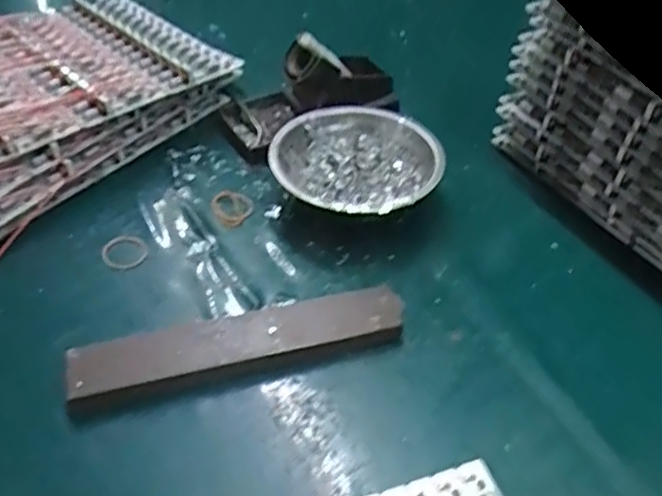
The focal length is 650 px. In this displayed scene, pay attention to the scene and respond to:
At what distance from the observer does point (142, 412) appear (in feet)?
1.244

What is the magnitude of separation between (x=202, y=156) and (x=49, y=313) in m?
0.190

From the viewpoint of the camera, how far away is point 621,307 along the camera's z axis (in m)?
0.440

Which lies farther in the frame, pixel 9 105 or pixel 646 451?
pixel 9 105

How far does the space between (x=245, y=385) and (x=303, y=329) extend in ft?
0.158

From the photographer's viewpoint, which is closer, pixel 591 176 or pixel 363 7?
pixel 591 176

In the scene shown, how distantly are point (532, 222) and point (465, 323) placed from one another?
4.66 inches

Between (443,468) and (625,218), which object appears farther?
(625,218)

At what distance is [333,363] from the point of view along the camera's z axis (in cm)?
40.0

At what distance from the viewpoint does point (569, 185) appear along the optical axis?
507 mm

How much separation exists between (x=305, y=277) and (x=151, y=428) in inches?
5.64

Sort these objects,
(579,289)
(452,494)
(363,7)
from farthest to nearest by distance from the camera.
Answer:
1. (363,7)
2. (579,289)
3. (452,494)

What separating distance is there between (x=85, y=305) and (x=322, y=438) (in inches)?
7.12

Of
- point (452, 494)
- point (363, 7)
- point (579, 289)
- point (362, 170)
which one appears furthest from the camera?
point (363, 7)

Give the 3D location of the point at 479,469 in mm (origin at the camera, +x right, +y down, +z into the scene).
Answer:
(81, 120, 353)

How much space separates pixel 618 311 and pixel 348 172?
22.3 centimetres

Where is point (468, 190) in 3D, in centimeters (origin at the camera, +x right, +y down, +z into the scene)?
(11.1, -4.6, 52.6)

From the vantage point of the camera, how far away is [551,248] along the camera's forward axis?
1.562ft

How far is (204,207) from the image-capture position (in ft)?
1.671

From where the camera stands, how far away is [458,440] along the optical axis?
1.207 feet

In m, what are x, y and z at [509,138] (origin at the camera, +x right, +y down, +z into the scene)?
(0.150, -0.092, 0.548)

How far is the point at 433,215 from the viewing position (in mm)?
505

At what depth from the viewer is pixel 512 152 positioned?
0.551m
